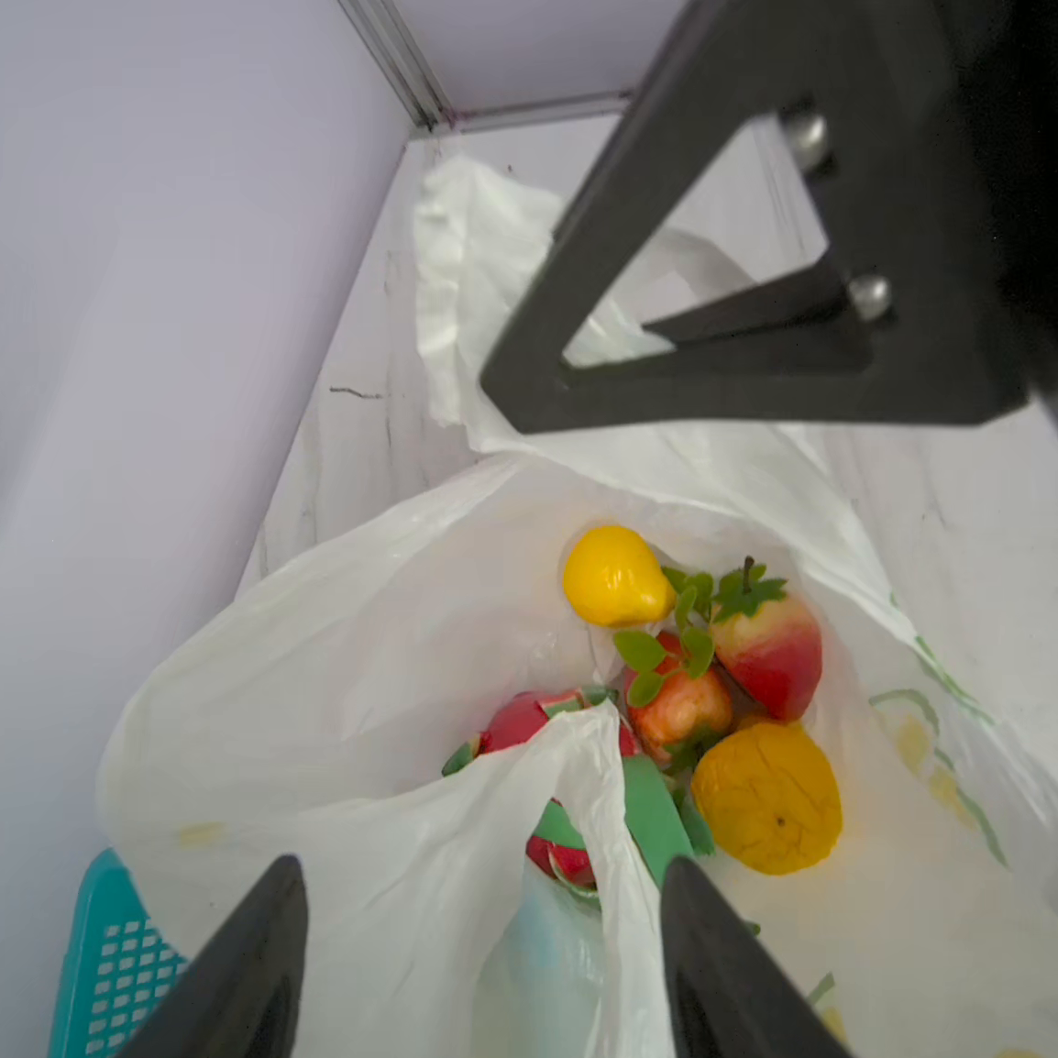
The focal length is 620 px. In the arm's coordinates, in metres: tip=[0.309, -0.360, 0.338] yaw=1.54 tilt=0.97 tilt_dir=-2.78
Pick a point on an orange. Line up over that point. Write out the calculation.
Orange: pixel (763, 781)
Spot straight below the gripper: (729, 845)
Error right in the picture ≈ 0.020 m
Error up in the picture ≈ 0.025 m
Picture right, in the arm's axes = (cos(yaw), sin(yaw)) = (cos(1.54), sin(1.54)) = (0.031, 1.000)
Picture up, in the arm's axes = (-sin(yaw), cos(yaw)) = (-1.000, 0.031)
Move = error right · picture right + error up · picture up = 0.020 · (0.031, 1.000) + 0.025 · (-1.000, 0.031) = (-0.024, 0.021) m
Target = tip + move = (0.309, -0.360) + (-0.024, 0.021) = (0.285, -0.339) m
Length of the move = √((-0.024)² + 0.021²) = 0.032 m
Lined up to begin with (within 0.02 m)? 0.032 ≥ 0.02, so no
